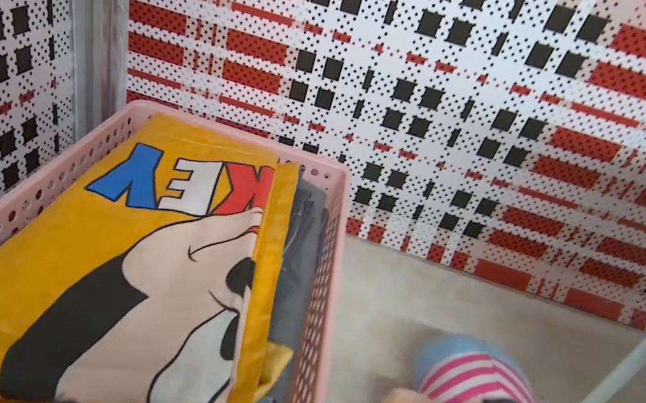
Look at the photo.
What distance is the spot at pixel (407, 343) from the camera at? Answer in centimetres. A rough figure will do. About 42 cm from the camera.
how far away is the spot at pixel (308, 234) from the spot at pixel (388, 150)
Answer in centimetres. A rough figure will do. It's about 17 cm.
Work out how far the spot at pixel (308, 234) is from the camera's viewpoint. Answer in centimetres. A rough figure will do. Around 39 cm.
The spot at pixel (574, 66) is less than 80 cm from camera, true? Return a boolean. True
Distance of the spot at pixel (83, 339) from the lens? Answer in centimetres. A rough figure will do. Approximately 24 cm.
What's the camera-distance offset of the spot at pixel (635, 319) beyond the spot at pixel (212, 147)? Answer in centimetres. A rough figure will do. Around 19 cm, I think.
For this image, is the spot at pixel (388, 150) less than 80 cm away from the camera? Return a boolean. True
